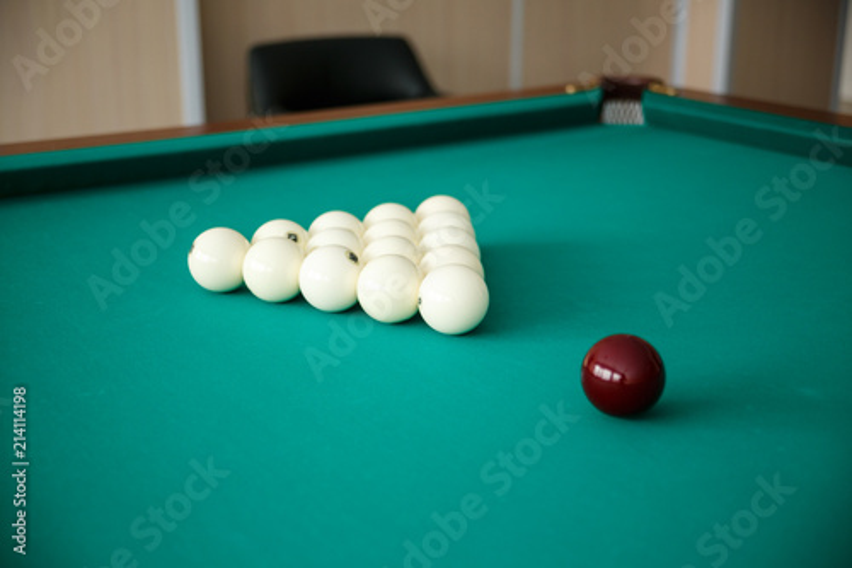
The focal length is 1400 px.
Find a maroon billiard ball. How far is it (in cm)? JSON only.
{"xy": [622, 376], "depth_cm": 118.9}
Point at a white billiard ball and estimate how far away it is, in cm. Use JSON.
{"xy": [454, 299], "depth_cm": 136.1}
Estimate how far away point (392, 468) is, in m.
1.13
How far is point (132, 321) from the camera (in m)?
1.42
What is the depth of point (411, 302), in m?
1.39
